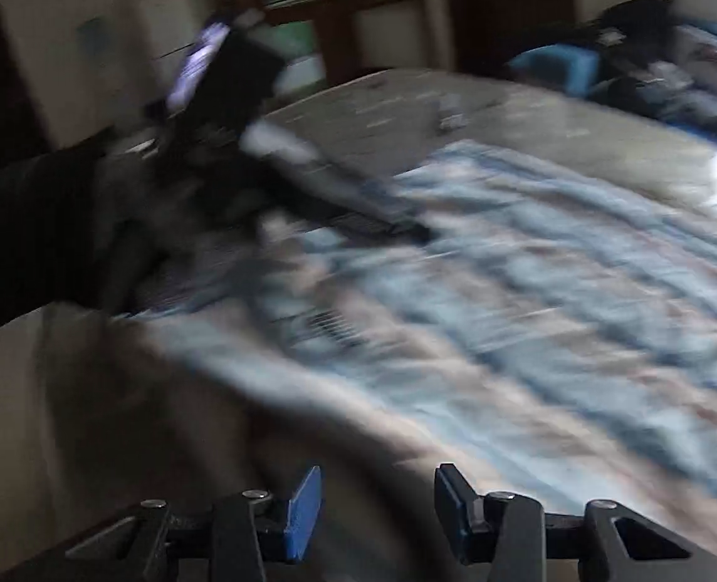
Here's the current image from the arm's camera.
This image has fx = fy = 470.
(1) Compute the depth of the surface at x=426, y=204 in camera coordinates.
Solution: 37.7 cm from the camera.
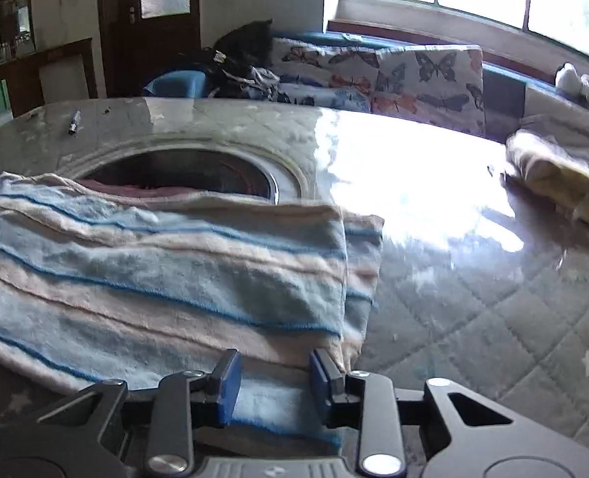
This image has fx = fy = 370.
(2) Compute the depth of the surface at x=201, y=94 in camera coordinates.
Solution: 148.6 cm from the camera.
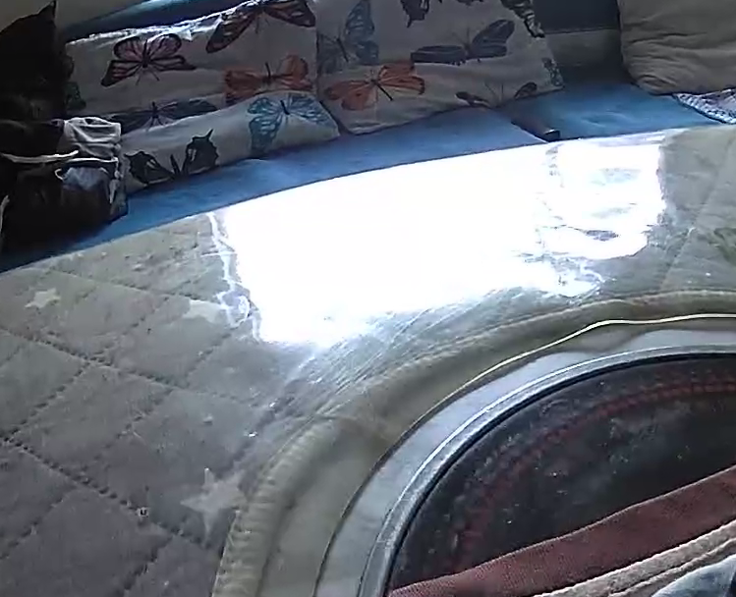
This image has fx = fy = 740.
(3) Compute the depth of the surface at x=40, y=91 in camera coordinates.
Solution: 153.3 cm from the camera.
